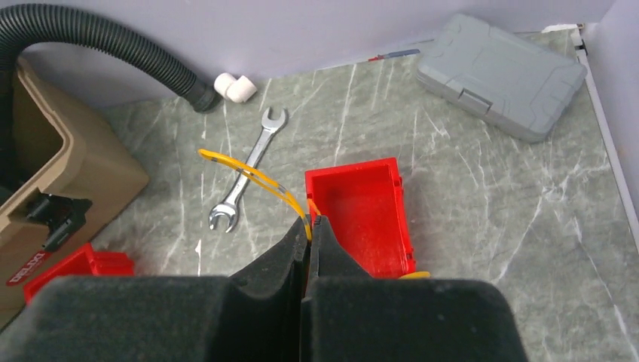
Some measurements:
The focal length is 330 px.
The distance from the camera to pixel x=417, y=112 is 0.50 m.
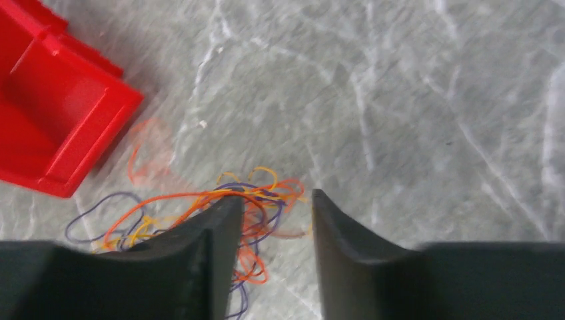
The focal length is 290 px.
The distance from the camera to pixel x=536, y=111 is 0.22 m.
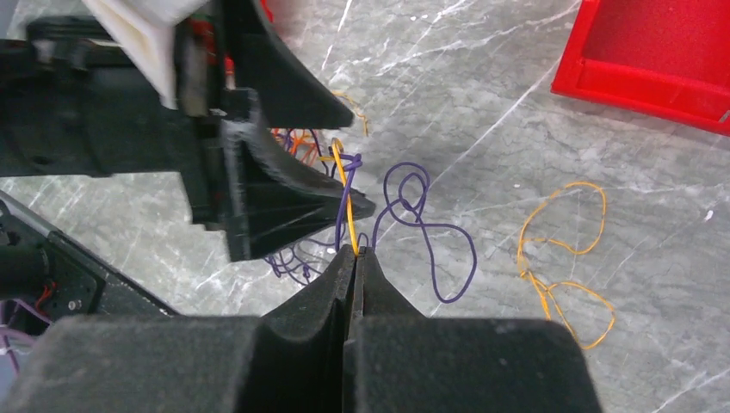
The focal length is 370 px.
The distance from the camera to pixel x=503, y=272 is 0.30 m.
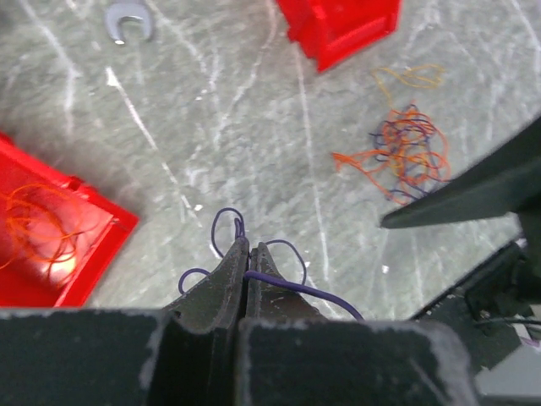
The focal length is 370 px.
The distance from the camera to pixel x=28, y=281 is 0.35 m.
